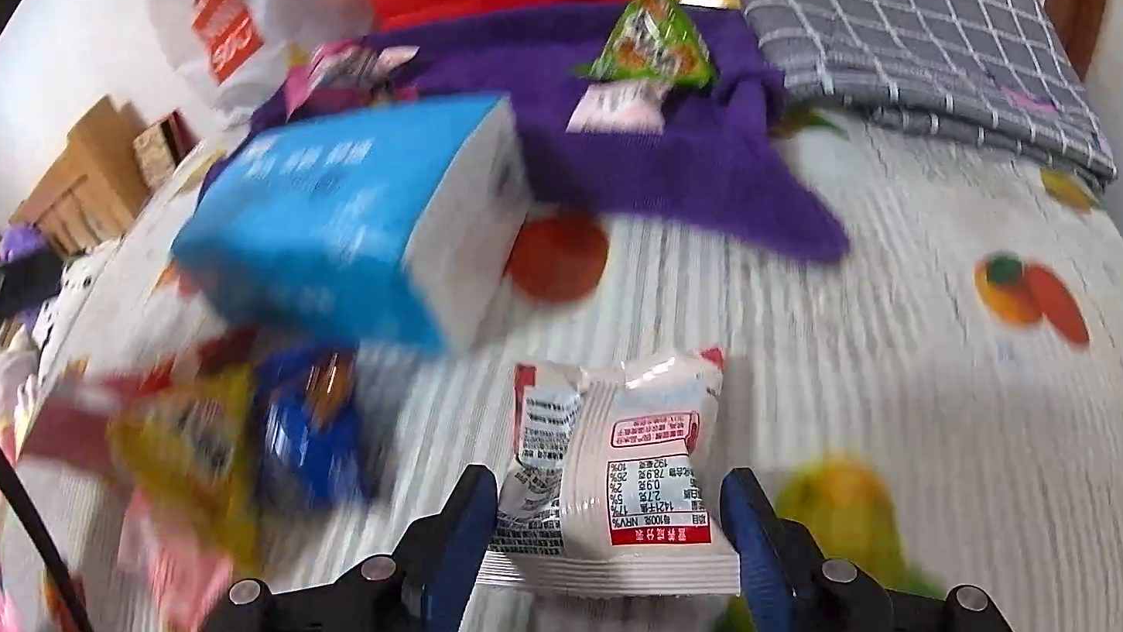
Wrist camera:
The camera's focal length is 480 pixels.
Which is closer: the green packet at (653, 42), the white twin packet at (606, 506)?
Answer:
the white twin packet
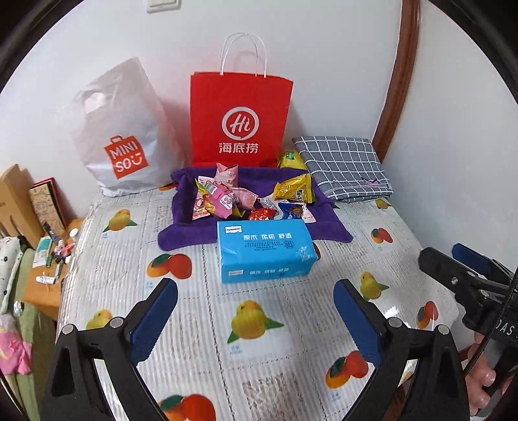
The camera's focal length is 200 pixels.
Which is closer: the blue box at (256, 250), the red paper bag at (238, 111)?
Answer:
the blue box
